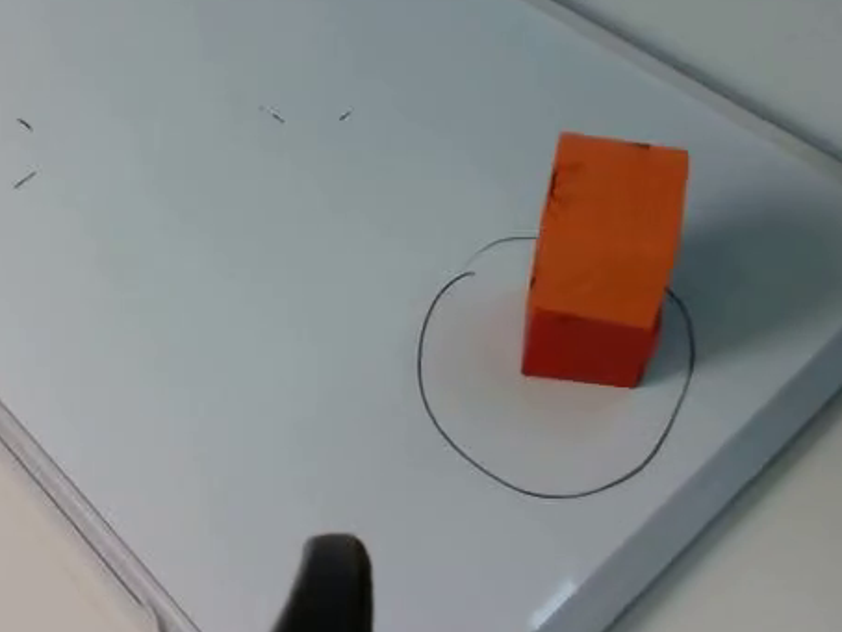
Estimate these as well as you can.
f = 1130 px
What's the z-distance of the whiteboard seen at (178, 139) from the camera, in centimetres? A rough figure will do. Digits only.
60
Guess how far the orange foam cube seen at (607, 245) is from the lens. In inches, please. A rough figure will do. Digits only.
16
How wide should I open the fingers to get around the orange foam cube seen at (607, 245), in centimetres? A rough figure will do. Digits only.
5
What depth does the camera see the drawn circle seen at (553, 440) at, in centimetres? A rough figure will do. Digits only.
47
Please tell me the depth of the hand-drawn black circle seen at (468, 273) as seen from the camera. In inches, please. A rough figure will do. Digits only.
21
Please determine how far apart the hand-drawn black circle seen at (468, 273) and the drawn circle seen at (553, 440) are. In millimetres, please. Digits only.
94
